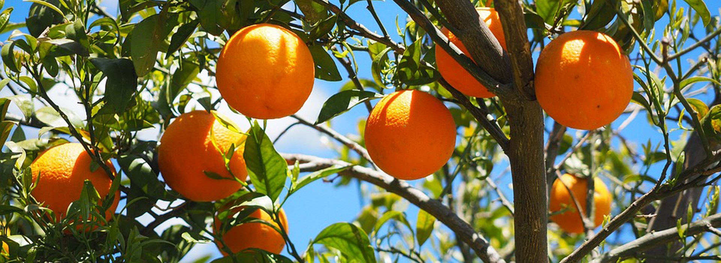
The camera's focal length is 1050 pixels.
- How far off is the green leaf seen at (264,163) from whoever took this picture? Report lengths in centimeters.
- I'd estimate 93.6 cm.
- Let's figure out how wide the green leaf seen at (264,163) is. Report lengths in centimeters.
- 3.2 cm or so.
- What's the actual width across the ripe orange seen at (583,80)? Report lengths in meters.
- 0.073 m, roughly.
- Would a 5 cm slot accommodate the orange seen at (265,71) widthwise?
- No
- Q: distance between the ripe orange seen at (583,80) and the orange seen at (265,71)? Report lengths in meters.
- I'd say 0.236 m.
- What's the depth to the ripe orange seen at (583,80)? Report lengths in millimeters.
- Approximately 761 mm.
